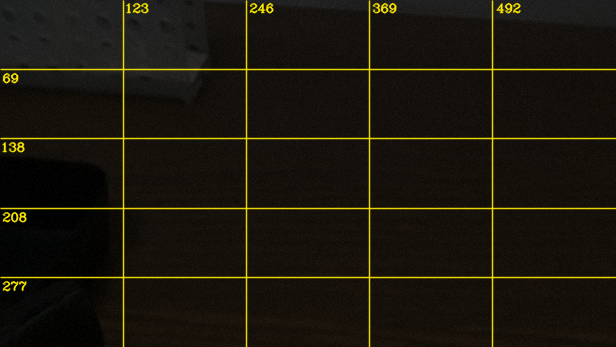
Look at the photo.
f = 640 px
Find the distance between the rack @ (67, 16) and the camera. around 459 mm
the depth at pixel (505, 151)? around 424 mm
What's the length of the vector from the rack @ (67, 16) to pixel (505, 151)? around 315 mm
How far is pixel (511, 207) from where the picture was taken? around 377 mm
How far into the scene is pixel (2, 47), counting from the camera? around 483 mm
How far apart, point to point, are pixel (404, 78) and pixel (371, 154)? around 110 mm
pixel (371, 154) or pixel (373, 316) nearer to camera pixel (373, 316)
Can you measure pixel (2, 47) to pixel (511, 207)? around 371 mm
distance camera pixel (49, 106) around 482 mm
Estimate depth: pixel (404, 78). around 506 mm
